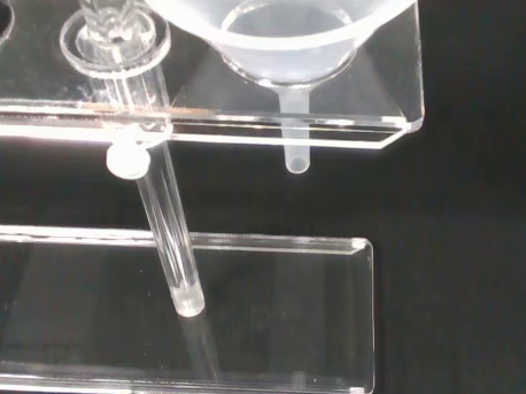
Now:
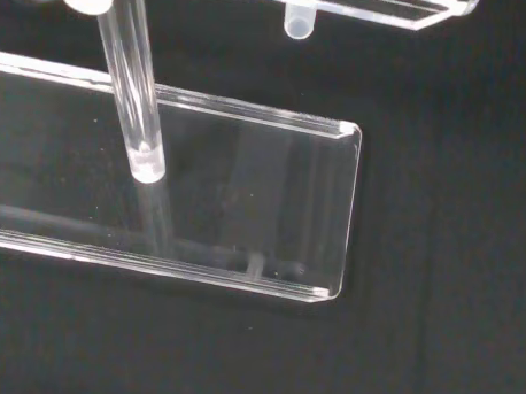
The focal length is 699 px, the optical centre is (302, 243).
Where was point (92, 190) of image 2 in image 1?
[143, 330]
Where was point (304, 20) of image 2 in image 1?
[301, 157]
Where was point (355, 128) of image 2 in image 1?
[366, 242]
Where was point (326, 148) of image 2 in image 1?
[343, 264]
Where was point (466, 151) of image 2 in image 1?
[469, 247]
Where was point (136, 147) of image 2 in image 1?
[178, 287]
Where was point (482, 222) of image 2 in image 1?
[495, 307]
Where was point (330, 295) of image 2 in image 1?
[366, 393]
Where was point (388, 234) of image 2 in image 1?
[411, 331]
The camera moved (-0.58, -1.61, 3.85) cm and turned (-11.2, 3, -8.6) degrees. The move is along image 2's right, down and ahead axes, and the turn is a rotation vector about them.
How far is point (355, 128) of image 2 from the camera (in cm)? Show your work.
In image 1: (366, 242)
Lens distortion: small
Corrected for the turn = (366, 242) rotated by (11.2, -3, 8.6) degrees = (340, 111)
Parallax in y = 111 - 128 = -17 px
Pixels from centre = 111 - 243 = -132 px
Depth = (focal length · move down - pixels from centre · move ahead) / parallax = (699 · (-1.61) - (-132) · 3.85) / (-17) = (-1125.39 - (-508.2)) / (-17) = -617.19 / (-17) = 36.3 cm
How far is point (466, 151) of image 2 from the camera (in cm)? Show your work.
In image 1: (469, 247)
Lens distortion: small
Corrected for the turn = (469, 247) rotated by (11.2, -3, 8.6) degrees = (441, 133)
Parallax in x = 441 - 466 = -25 px
Pixels from centre = 441 - 302 = 139 px
Depth = (focal length · move right - pixels from centre · move ahead) / parallax = (699 · (-0.58) - 139 · 3.85) / (-25) = (-405.42 - 535.15) / (-25) = -940.57 / (-25) = 37.6 cm
